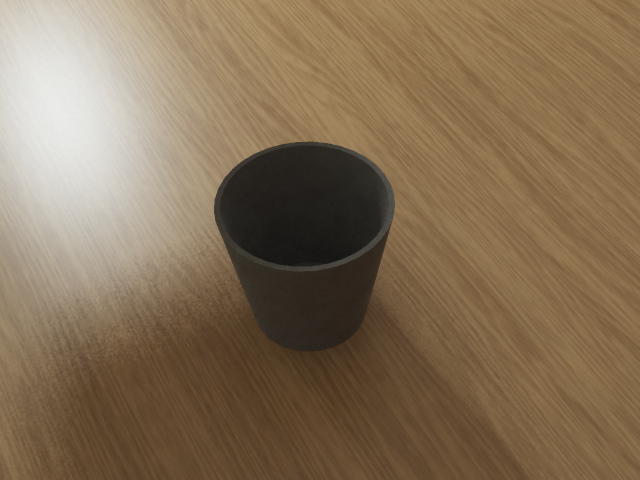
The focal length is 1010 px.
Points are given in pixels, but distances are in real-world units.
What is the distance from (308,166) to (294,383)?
0.381 feet

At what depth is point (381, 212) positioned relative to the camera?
20.48 inches

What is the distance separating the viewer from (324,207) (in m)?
0.558

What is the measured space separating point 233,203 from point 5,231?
0.170 m

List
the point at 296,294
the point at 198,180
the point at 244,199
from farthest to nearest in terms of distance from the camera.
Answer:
the point at 198,180 > the point at 244,199 > the point at 296,294

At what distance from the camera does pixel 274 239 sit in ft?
1.854

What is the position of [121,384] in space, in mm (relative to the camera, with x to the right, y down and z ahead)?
(-105, 77, 534)

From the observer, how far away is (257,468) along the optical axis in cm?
49.8

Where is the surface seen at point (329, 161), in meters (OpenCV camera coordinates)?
(0.005, -0.042, 0.538)

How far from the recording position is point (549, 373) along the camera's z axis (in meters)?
0.531

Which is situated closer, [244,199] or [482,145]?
[244,199]

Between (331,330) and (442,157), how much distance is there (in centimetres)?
16.9

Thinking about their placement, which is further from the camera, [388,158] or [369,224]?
[388,158]

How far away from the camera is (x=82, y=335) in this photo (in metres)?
0.557

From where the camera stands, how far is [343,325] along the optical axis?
0.532 m

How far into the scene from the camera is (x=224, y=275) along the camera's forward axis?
583 millimetres

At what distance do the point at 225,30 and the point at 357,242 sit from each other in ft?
0.852
